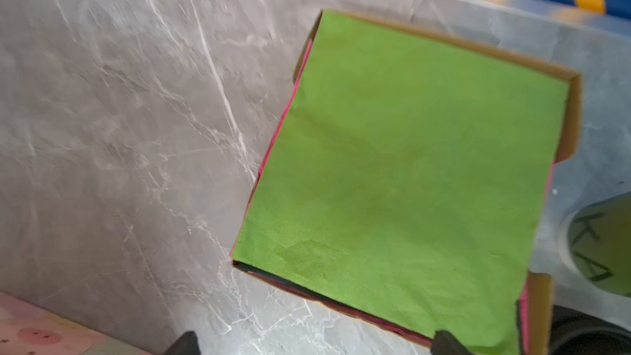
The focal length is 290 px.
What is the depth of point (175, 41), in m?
0.312
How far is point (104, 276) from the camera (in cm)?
26.2
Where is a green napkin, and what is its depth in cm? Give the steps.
Pixel: (397, 202)
Edges: (372, 314), (466, 49)
Span in the image = sqrt((466 - 372)^2 + (314 - 49)^2) = 281 px
True span: about 20.5 cm
Depth = focal length * true span / span in the image = 290 * 20.5 / 281 = 21.2 cm
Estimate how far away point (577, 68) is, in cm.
27.9
